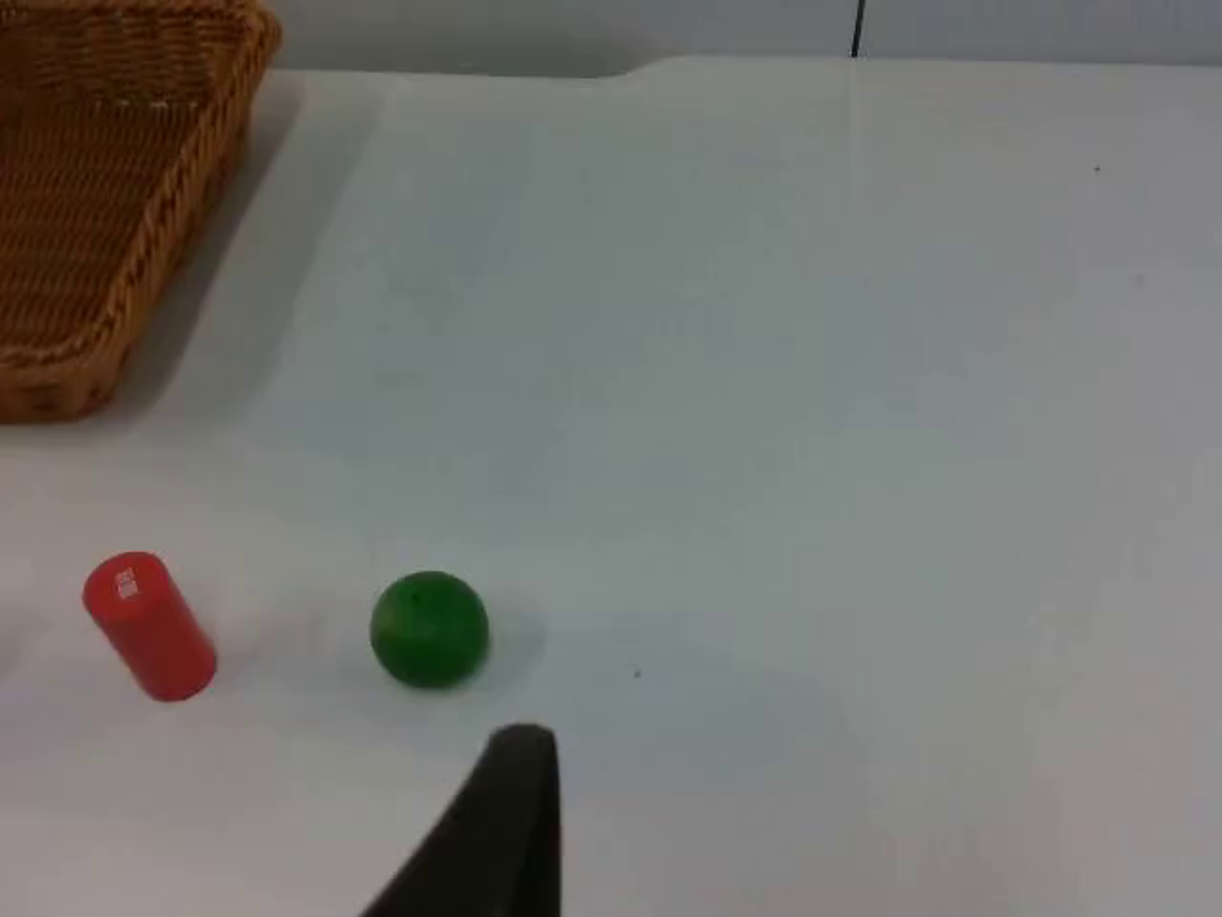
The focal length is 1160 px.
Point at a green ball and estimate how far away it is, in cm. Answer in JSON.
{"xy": [430, 627], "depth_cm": 41.6}
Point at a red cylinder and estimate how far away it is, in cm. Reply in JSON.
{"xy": [151, 623], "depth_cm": 40.5}
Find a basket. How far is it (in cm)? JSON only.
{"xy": [134, 316], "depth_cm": 52.8}
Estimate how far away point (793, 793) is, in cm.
41.3
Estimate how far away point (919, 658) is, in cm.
44.8
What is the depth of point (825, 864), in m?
0.396
